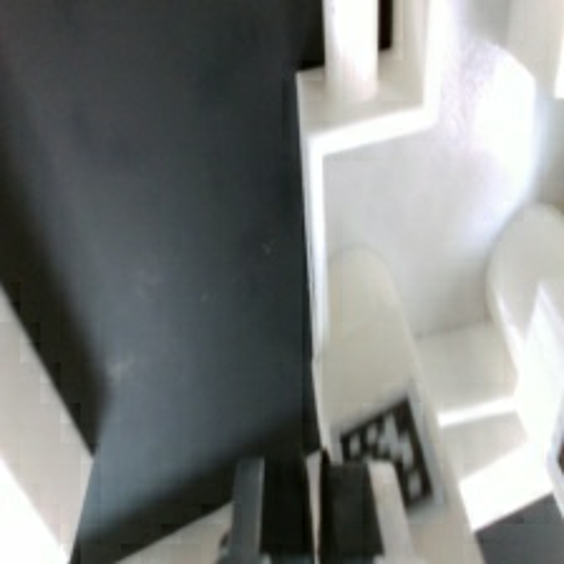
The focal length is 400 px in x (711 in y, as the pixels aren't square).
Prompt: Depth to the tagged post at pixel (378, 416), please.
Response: 11.1 cm.

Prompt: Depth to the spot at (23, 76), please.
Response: 12.2 cm.

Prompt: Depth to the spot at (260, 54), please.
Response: 12.4 cm.

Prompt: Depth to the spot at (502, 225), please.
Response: 14.8 cm.

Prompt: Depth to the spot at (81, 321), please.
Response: 15.3 cm.

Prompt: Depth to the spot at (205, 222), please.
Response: 14.3 cm.

